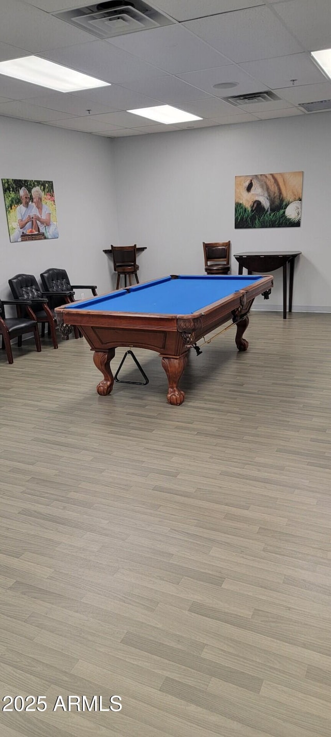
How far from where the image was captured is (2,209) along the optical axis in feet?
20.7

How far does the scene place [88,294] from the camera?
8.23 m

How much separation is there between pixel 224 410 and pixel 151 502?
1446mm

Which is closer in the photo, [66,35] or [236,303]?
[66,35]

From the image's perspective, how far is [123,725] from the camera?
5.18 ft

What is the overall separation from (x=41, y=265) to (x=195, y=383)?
3.46 m

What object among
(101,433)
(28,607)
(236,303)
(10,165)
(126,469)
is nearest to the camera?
(28,607)

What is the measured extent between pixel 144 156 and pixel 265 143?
2.05 m

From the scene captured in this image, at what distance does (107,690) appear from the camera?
1.70m

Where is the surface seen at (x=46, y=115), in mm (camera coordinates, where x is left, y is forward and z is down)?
(1457, 6262, -3088)

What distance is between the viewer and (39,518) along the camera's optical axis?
2709mm

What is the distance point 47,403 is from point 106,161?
5.54 meters

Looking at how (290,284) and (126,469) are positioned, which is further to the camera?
(290,284)

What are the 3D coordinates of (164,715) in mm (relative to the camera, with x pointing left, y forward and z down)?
(2, 1601, 1082)

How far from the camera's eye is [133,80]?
4.86 m

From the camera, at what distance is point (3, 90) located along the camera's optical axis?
4945 mm

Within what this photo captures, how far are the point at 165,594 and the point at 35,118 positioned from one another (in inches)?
243

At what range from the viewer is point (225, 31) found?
142 inches

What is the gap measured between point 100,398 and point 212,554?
2385 mm

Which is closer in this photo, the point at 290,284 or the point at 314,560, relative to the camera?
the point at 314,560

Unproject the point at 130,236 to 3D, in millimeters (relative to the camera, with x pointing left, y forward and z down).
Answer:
(611, 8969, -2314)

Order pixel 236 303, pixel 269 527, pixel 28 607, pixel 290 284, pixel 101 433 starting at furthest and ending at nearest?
1. pixel 290 284
2. pixel 236 303
3. pixel 101 433
4. pixel 269 527
5. pixel 28 607

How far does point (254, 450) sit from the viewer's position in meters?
3.36
